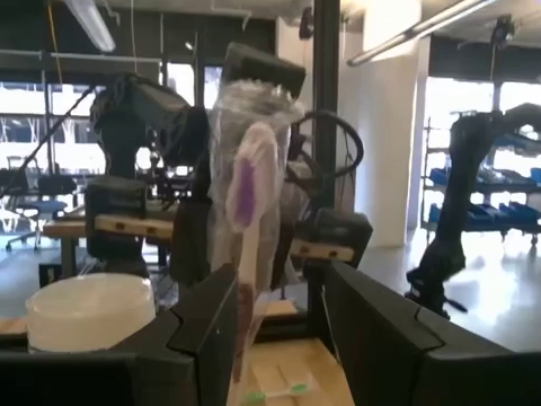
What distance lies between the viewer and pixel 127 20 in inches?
161.46

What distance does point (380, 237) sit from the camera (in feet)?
14.710

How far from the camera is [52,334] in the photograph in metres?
0.276

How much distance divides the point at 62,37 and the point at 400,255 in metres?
4.564

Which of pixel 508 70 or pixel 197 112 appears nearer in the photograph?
pixel 197 112

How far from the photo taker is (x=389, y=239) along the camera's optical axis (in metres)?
4.475

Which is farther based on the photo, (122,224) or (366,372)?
(122,224)

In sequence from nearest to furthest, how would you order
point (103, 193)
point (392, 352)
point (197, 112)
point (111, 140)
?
point (392, 352)
point (103, 193)
point (197, 112)
point (111, 140)

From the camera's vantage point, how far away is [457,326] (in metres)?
0.068

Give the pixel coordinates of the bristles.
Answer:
[245,193]

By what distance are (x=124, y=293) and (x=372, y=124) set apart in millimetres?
4375

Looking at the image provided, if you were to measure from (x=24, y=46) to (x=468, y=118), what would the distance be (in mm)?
4783

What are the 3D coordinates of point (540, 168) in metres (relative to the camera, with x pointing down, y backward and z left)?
(-0.431, -4.721, -3.387)

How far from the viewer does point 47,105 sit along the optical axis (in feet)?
13.235

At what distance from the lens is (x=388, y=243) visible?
14.696ft

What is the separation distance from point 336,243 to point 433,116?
5.031 metres

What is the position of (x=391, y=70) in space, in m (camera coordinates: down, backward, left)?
(-1.519, -4.259, -1.384)

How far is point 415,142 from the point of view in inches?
173.56
